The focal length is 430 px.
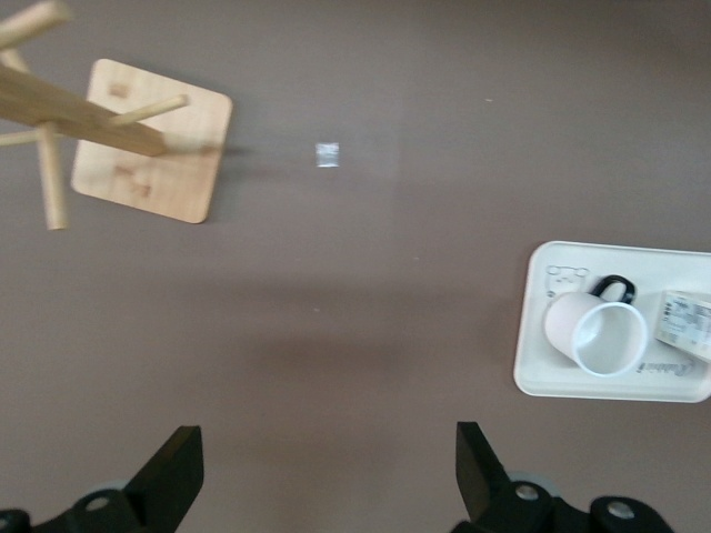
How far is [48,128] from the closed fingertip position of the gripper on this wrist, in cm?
29.4

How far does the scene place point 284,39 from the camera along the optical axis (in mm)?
515

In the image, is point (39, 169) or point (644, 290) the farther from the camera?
point (644, 290)

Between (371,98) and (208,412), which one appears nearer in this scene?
(371,98)

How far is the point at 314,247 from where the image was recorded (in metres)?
0.557

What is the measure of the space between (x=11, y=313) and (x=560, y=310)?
0.717 metres

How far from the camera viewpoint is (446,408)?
606mm

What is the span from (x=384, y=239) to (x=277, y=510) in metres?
0.417

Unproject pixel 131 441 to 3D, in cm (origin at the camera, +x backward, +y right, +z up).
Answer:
(-58.1, -31.0, -23.2)

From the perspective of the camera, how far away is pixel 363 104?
0.534 m

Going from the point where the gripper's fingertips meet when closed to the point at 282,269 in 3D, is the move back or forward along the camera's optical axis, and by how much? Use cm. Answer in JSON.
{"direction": "forward", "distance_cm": 39.5}

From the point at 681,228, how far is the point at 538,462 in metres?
0.389

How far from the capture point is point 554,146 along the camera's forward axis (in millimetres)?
559

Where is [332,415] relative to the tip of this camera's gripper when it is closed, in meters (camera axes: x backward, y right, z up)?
(-0.432, -0.026, -0.138)

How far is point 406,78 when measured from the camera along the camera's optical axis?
53.2cm

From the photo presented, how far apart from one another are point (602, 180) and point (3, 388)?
0.836m

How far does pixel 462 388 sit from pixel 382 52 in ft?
1.491

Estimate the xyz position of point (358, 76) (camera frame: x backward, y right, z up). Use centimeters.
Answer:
(-52.8, -0.1, 24.1)

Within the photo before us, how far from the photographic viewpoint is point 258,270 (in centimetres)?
55.7

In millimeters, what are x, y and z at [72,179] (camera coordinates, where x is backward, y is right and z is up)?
(-520, -349, 112)

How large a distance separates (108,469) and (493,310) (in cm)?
57.2

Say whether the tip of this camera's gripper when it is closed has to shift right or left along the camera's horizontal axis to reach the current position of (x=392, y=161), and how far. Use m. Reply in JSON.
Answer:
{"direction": "right", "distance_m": 0.053}

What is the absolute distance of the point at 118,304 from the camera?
1.809ft

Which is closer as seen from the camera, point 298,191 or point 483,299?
point 298,191

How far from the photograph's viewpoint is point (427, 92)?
21.13 inches
